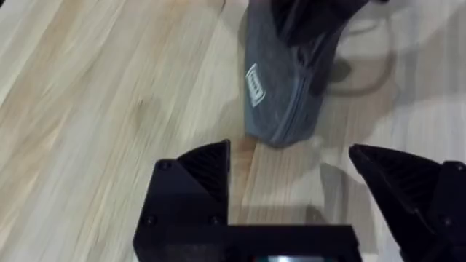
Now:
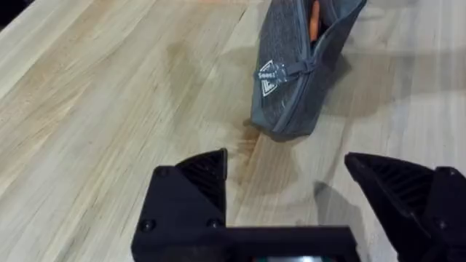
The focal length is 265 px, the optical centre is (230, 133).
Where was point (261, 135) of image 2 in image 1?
[258, 146]
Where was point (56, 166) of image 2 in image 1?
[53, 203]
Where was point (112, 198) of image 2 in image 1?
[114, 230]
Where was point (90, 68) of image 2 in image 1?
[69, 89]
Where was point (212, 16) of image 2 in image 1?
[191, 9]
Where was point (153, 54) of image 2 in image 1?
[133, 65]
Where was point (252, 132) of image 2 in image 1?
[248, 145]
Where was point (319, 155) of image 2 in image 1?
[322, 160]
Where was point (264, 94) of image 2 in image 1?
[254, 103]
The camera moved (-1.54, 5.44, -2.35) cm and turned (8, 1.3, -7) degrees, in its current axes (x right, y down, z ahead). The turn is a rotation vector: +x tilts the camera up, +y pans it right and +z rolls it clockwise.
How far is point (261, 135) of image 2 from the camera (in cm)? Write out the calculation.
Same point in image 1: (258, 146)
Lens distortion: small
With the camera's turn undone = (258, 146) rotated by (-8, -1.3, 7) degrees = (248, 186)
Disparity in y = 186 − 135 = 51 px
Pixels from centre = 186 − 133 = 53 px
Depth = (focal length × move down − pixels from centre × move ahead) / disparity = (265 × 5.44 − 53 × (-2.35)) / 51 = (1441.6 − (-124.55)) / 51 = 1566.15 / 51 = 30.7 cm
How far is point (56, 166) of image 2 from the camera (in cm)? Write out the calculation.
Same point in image 1: (53, 203)
Lens distortion: small
With the camera's turn undone = (53, 203) rotated by (-8, -1.3, 7) degrees = (26, 221)
Disparity in y = 221 − 166 = 55 px
Pixels from centre = 221 − 133 = 88 px
Depth = (focal length × move down − pixels from centre × move ahead) / disparity = (265 × 5.44 − 88 × (-2.35)) / 55 = (1441.6 − (-206.8)) / 55 = 1648.4 / 55 = 30.0 cm
